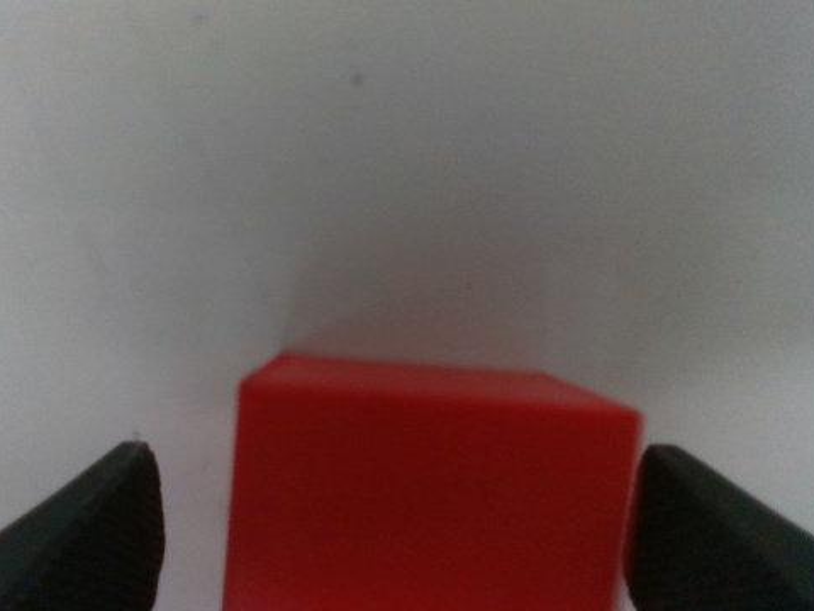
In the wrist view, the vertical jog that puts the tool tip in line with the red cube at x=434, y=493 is 1.2cm up.
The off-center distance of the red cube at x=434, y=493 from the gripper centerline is 0.6cm to the right.
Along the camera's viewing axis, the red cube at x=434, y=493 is 10.5cm out.
